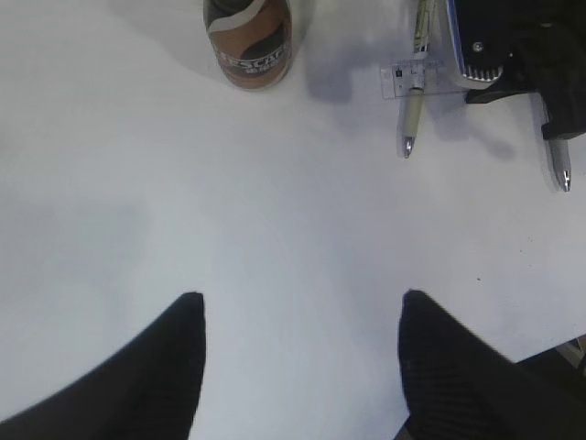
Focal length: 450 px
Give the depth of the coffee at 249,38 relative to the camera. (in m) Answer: I'd estimate 0.275m.
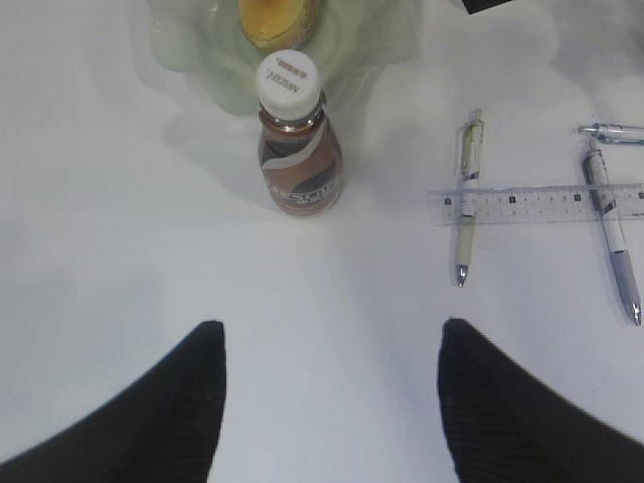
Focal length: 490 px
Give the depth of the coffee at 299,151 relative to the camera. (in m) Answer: I'd estimate 0.285m.
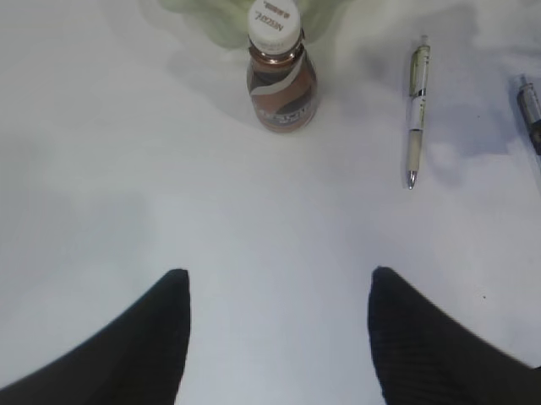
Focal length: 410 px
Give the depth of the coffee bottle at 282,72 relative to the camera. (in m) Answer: I'd estimate 0.283m.
